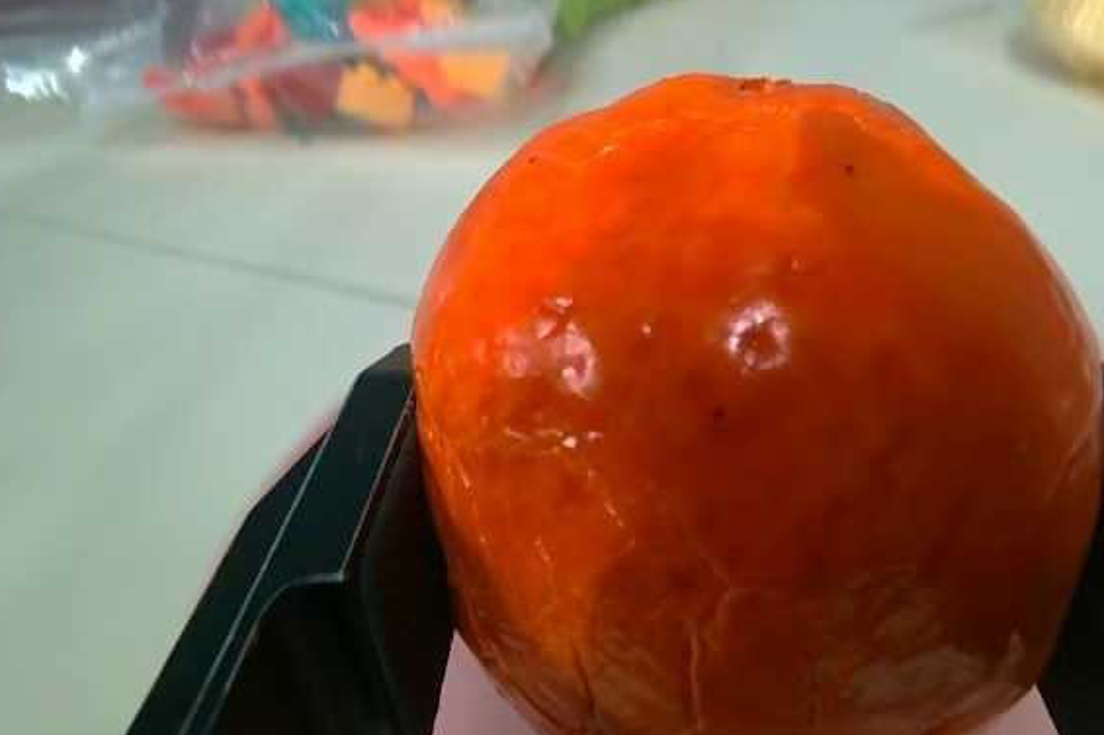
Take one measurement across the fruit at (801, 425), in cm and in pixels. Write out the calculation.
Real size ~ 5.6 cm
Endpoints: (419, 425), (1101, 425)
Size in the image = 1101 - 419 = 682 px
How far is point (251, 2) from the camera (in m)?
0.401
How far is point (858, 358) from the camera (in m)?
0.054
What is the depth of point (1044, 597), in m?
0.060
